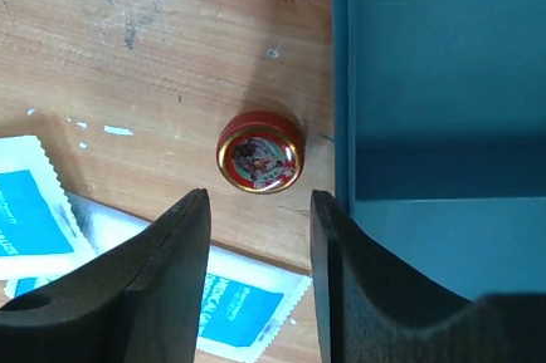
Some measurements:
width (the round red tin): 1.0 in
